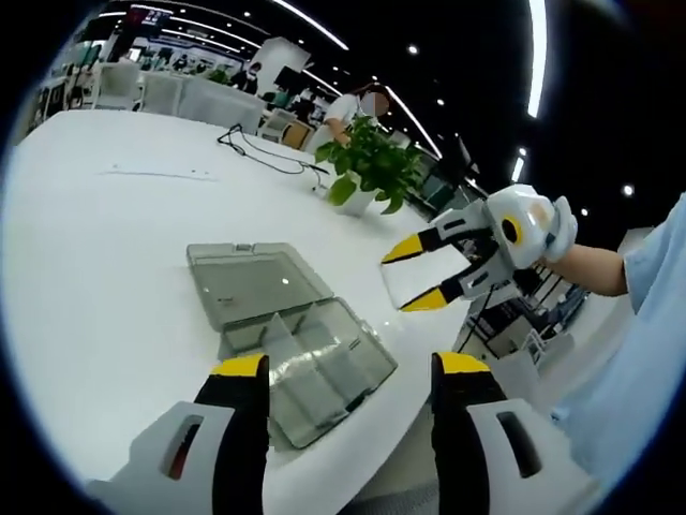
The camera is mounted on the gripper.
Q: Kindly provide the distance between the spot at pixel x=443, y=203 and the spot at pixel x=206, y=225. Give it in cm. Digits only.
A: 202.0
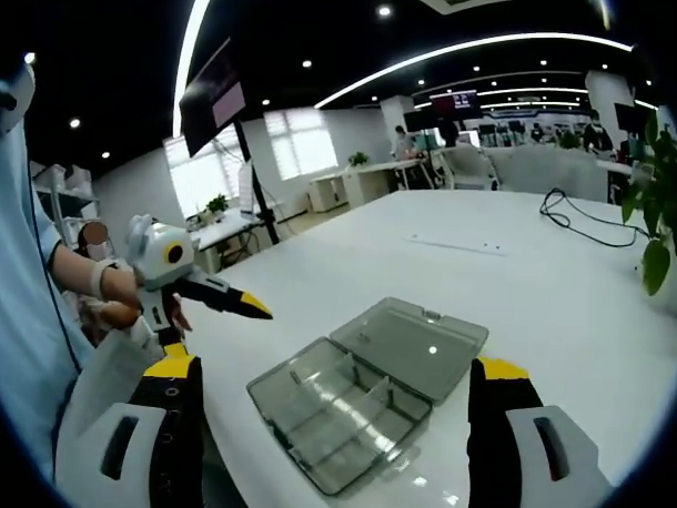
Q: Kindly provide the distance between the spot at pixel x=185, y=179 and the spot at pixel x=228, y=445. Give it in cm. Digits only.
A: 485.5
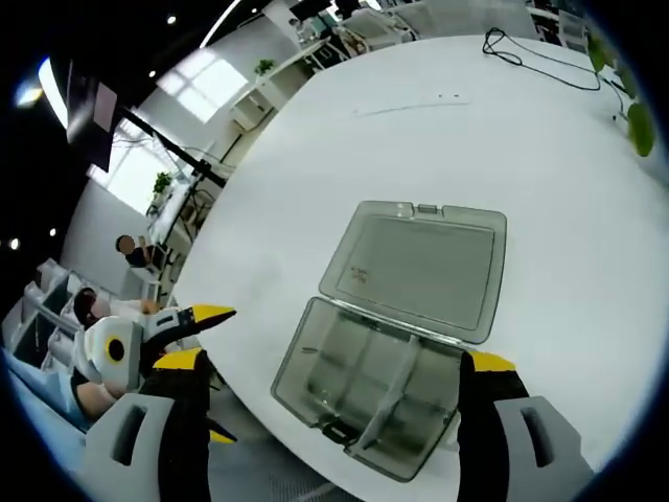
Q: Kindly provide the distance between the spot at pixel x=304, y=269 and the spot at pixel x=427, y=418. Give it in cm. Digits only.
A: 23.3
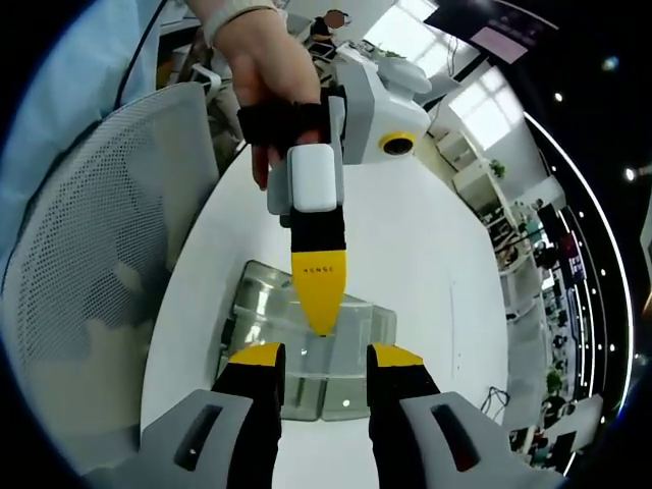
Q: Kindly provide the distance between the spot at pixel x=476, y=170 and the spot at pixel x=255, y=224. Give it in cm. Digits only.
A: 384.4
